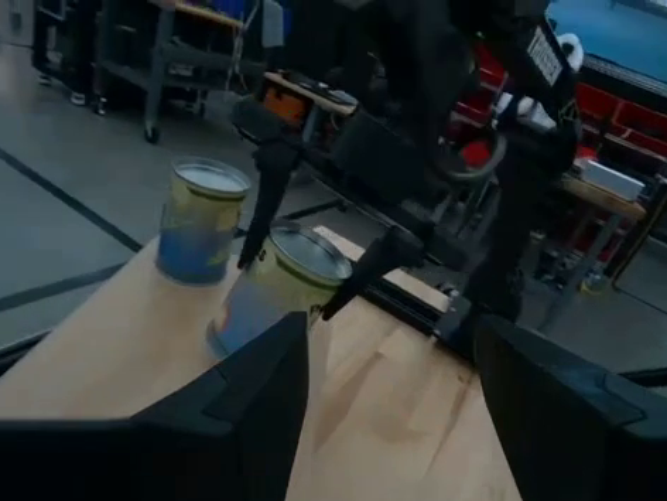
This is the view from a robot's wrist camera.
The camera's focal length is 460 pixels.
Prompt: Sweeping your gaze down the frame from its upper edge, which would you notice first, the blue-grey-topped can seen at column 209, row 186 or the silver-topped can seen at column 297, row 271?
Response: the blue-grey-topped can

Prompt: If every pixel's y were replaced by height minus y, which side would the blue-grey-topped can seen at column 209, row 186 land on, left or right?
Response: left

